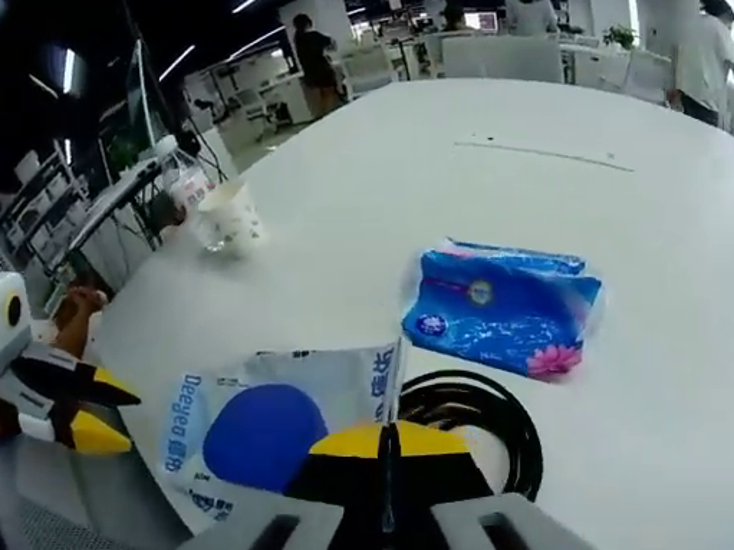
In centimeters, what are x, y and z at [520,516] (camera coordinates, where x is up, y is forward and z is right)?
(-5.3, 4.4, 3.3)

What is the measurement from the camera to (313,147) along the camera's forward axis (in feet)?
1.971

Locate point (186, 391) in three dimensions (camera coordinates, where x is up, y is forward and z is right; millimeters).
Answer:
(-101, 221, -162)

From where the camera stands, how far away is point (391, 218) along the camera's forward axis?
0.329 m

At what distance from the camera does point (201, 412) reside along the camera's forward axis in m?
0.204

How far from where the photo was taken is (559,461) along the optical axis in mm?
124

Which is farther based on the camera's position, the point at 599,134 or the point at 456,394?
the point at 599,134

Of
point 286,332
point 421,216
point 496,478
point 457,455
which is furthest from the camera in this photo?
point 421,216

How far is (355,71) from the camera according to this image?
2589 mm

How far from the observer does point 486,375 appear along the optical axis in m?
0.180

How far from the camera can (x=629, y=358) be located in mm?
147

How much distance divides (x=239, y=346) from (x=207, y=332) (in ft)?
0.186

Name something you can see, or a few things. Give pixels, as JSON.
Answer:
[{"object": "black cable coil", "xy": [484, 414]}]

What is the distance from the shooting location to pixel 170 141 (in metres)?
0.302

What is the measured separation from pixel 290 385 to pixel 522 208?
0.905ft

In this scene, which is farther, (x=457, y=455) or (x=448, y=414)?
(x=448, y=414)

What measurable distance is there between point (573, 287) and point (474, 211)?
153 mm

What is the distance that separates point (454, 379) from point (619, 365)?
12.1 cm
